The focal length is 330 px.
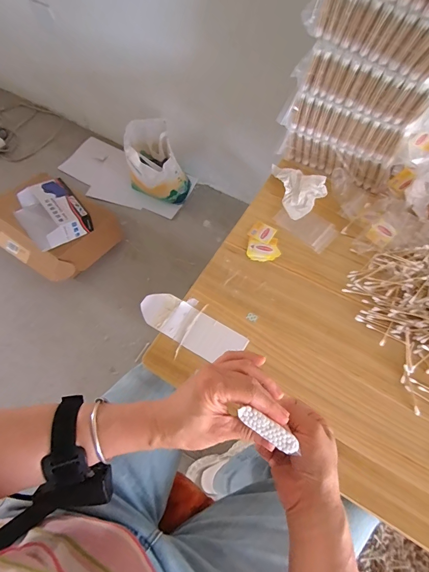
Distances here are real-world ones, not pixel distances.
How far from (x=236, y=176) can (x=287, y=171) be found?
956 millimetres

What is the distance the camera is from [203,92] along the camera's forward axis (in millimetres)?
1442

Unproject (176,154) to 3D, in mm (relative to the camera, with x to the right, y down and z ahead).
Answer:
(-187, -649, 1615)

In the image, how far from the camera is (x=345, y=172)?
27.38 inches

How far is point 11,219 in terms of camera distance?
1.609 m

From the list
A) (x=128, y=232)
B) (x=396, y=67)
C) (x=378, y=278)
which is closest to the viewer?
(x=396, y=67)

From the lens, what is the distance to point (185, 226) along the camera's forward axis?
152.9 centimetres

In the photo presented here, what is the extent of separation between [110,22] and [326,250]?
2.079m

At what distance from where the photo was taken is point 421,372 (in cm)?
52.5

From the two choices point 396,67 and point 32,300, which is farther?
point 32,300

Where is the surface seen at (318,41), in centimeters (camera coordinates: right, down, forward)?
(17.4, -40.9, 54.8)

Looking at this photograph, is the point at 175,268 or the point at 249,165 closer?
the point at 175,268

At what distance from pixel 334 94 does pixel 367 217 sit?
0.771 feet

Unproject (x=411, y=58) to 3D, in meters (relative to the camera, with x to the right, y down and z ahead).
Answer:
(0.289, -0.333, 0.480)

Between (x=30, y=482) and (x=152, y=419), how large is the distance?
120 millimetres

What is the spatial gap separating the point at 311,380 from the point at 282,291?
0.160m

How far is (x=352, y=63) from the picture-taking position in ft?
1.715

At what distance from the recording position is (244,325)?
0.561 metres

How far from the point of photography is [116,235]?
147.1 centimetres

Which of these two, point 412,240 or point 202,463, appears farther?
point 202,463

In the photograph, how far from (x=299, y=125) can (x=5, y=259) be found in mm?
1573

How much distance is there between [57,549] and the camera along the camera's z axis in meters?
0.306

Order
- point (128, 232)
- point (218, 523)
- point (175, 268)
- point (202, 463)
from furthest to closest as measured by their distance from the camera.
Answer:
point (128, 232)
point (175, 268)
point (202, 463)
point (218, 523)
